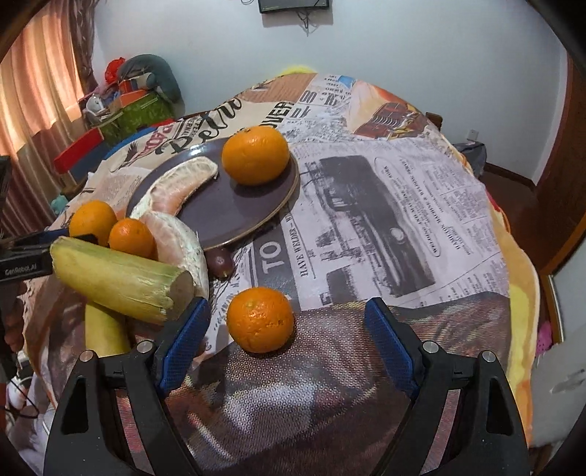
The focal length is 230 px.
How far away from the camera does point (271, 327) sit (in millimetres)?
107

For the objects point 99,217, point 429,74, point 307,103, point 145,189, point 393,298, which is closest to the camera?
point 393,298

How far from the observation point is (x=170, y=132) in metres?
0.390

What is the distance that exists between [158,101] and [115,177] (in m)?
1.477

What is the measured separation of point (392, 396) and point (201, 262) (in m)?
0.146

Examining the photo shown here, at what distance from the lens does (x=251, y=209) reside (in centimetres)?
20.0

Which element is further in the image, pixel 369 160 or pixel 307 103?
pixel 307 103

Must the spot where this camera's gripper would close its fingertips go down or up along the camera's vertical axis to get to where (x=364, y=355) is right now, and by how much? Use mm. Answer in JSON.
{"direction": "down", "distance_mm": 28}

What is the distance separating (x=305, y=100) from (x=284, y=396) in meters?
0.534

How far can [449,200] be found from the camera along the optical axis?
20.3cm

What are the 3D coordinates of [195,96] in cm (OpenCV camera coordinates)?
(-67.1, -107.8, 131.6)

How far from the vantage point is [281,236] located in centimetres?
17.4

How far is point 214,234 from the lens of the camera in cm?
18.5

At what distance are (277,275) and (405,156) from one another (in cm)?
23.6

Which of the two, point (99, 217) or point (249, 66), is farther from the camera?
point (249, 66)

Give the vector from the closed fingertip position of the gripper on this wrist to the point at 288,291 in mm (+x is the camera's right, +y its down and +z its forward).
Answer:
(0, -5, 15)

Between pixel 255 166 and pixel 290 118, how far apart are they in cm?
28.9

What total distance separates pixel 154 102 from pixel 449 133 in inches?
82.50

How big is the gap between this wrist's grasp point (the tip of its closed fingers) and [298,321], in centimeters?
1.2

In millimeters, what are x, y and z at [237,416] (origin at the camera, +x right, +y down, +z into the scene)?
(-26, 92, 92)

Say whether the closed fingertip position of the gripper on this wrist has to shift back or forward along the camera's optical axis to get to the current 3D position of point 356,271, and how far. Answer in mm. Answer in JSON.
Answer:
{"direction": "forward", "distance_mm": 20}

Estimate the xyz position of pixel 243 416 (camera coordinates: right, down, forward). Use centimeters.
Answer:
(-2.3, 9.2, 9.3)

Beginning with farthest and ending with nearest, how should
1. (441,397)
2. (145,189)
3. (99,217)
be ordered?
(145,189), (99,217), (441,397)

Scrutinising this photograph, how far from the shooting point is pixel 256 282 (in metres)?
0.149

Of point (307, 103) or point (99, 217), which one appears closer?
point (99, 217)

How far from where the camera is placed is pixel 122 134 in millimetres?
1134

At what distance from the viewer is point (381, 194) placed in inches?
7.91
